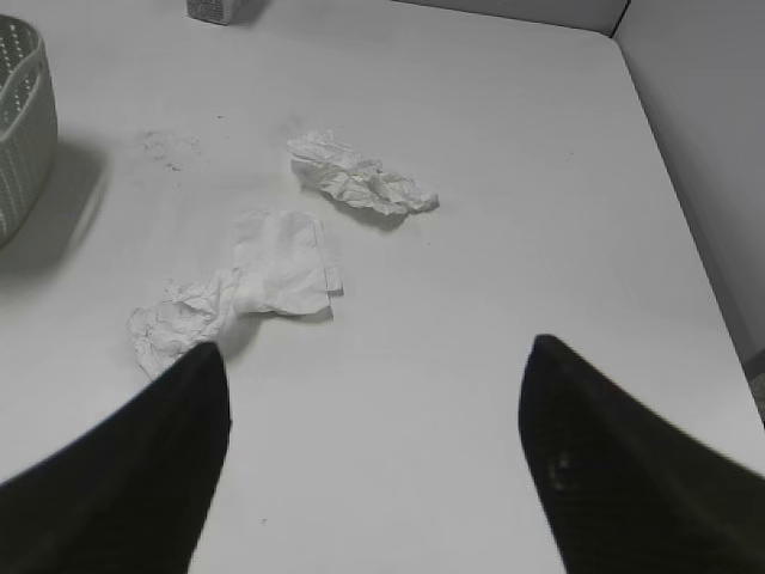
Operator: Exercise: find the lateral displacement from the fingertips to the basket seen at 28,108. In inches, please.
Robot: 8.1 left
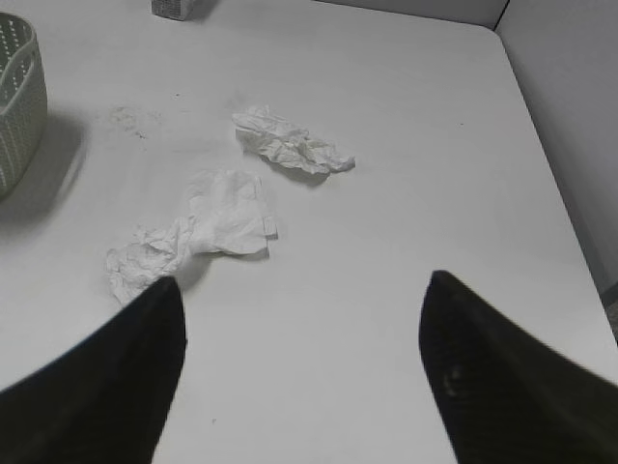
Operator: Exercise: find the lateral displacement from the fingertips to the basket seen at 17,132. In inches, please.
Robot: 8.3 left
